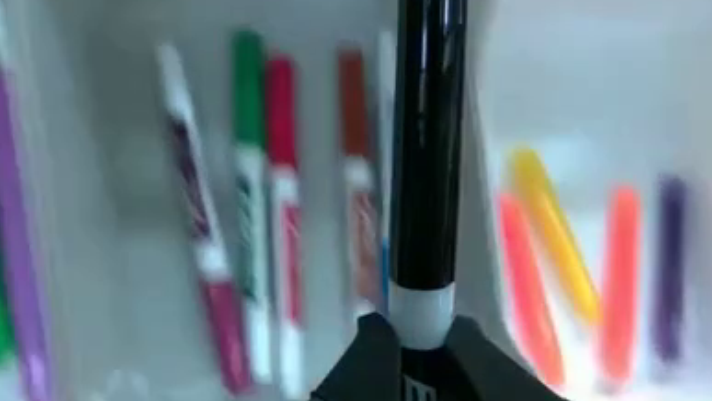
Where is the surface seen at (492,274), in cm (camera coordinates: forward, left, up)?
(20.5, -4.7, -2.6)

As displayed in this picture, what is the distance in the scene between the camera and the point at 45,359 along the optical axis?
203 millimetres

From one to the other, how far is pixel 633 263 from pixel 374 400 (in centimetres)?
24.2

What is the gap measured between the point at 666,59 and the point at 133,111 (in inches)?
9.50

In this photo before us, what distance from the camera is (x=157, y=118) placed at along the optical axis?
234 mm

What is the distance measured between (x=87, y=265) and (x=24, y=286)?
0.036 m

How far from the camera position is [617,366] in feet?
0.889

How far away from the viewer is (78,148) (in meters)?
0.195

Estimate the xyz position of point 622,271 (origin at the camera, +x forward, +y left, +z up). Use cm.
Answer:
(27.4, -12.5, -3.3)

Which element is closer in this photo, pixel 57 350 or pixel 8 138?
pixel 57 350

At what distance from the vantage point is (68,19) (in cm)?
20.3

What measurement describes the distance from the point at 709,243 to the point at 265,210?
20.8 cm

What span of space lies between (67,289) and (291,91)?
11.9 cm

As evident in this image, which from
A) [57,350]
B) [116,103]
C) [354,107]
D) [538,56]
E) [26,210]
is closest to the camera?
[57,350]

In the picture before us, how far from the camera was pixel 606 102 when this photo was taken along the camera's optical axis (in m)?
0.283

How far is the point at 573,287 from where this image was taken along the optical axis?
0.266 metres

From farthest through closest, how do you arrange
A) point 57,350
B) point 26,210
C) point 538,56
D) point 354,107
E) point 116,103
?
point 538,56, point 354,107, point 116,103, point 26,210, point 57,350

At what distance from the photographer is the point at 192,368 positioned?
232 millimetres

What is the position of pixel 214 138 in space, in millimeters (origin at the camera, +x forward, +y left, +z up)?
(239, 56, 24)

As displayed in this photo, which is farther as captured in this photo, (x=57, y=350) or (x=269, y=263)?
(x=269, y=263)

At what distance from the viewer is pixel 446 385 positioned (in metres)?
0.087

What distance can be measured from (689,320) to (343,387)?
266 mm

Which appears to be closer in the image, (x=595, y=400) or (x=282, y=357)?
(x=282, y=357)
